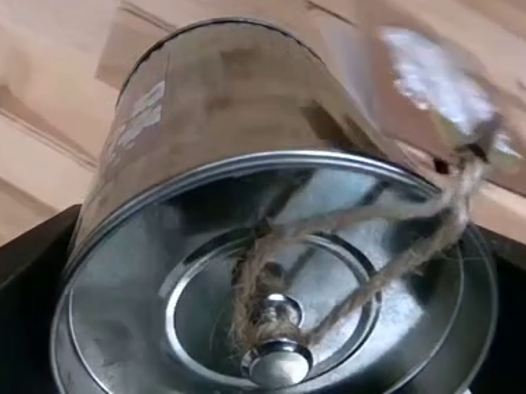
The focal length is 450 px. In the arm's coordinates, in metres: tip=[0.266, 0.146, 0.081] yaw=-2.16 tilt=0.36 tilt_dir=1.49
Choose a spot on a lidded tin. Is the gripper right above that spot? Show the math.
Lidded tin: at (278, 270)
Where the gripper would land: (259, 222)
Error right in the image ≈ 0.011 m
Error up in the image ≈ 0.017 m (measured in the arm's xy plane; from this camera angle, the point appears below the landing spot)
Image right, in the arm's axes = (cos(yaw), sin(yaw)) = (cos(-2.16), sin(-2.16)) = (-0.556, -0.831)
Image up, in the arm's axes = (-sin(yaw), cos(yaw)) = (0.831, -0.556)
Move = error right × image right + error up × image up = 0.011 × (-0.556, -0.831) + 0.017 × (0.831, -0.556) = (0.008, -0.019) m
Goal = tip + move = (0.266, 0.146) + (0.008, -0.019) = (0.274, 0.127) m
Distance to move = √(0.008² + (-0.019)²) = 0.021 m
Lined up (within 0.02 m)? 0.021 ≥ 0.02, so no
